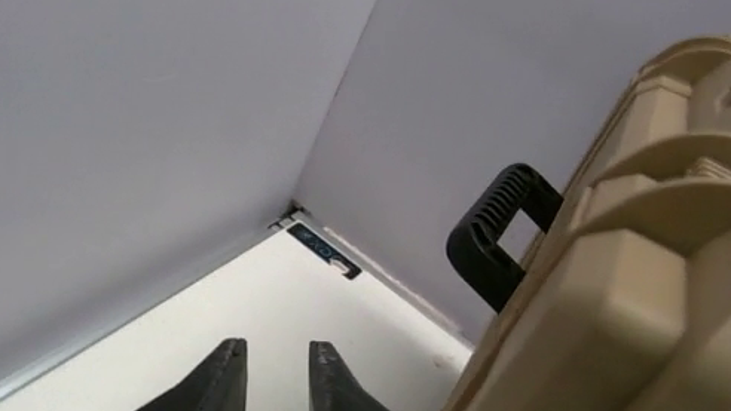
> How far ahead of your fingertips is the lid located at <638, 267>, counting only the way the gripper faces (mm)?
Approx. 18 mm.
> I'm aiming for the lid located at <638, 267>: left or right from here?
The lid located at <638, 267>? right.
